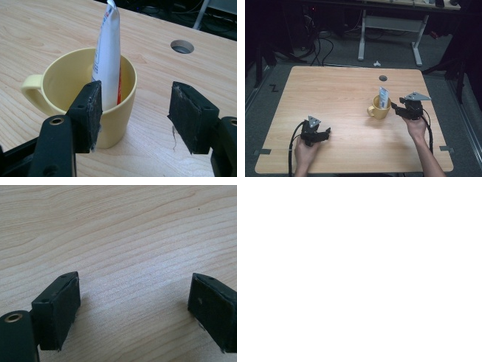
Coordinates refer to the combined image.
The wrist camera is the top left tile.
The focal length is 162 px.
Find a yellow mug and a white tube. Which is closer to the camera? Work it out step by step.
Yellow mug: at (67, 80), depth ≈ 18.1 cm
White tube: at (109, 55), depth ≈ 12.8 cm
Compare the depths: 12.8 < 18.1
Closer to the camera: white tube
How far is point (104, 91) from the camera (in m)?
0.143
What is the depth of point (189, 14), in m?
1.760
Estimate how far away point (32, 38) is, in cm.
35.4
